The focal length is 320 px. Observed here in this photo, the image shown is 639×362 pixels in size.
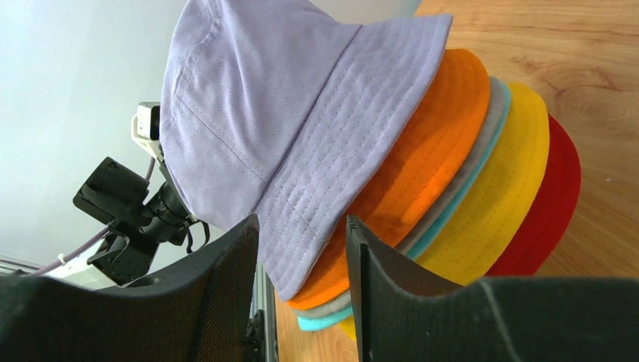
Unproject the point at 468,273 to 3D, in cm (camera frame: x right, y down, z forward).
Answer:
(7.4, 4.6, 15.6)

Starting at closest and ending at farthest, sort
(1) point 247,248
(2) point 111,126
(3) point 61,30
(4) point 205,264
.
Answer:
(4) point 205,264
(1) point 247,248
(3) point 61,30
(2) point 111,126

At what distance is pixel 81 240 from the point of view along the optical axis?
2.638 ft

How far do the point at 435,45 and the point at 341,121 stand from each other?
5.4cm

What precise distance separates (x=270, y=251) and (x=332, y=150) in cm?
7.4

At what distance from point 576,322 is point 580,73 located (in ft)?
1.154

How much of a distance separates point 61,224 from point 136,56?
1.505ft

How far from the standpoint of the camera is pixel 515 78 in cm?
35.1

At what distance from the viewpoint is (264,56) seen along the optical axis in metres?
0.163

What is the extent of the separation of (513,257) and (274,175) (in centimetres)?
12.8

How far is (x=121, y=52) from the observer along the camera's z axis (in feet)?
2.071

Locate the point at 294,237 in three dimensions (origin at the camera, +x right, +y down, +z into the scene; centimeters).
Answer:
(-1.1, 3.1, 16.8)

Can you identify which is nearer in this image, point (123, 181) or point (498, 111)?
point (498, 111)

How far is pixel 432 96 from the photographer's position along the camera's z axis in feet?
0.495

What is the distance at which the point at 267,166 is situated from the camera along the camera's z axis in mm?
171

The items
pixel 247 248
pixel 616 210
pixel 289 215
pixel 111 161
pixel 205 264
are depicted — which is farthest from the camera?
pixel 111 161

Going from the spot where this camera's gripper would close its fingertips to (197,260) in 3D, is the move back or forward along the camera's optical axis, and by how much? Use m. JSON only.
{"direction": "back", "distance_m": 0.058}

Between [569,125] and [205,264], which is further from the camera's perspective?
[569,125]

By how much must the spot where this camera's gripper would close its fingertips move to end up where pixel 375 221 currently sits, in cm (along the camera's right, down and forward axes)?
(3.4, 0.0, 0.4)

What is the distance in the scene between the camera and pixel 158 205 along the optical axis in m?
0.399

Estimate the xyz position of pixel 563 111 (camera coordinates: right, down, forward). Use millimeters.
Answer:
(223, -61, 289)

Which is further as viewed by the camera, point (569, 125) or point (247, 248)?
point (569, 125)

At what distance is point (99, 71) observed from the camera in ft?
2.099

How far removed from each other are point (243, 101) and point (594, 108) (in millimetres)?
287

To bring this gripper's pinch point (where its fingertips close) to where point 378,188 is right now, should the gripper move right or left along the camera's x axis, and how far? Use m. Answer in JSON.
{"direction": "right", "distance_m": 0.035}

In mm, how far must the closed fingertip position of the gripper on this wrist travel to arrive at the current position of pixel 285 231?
27

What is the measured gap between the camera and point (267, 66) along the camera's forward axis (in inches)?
6.42
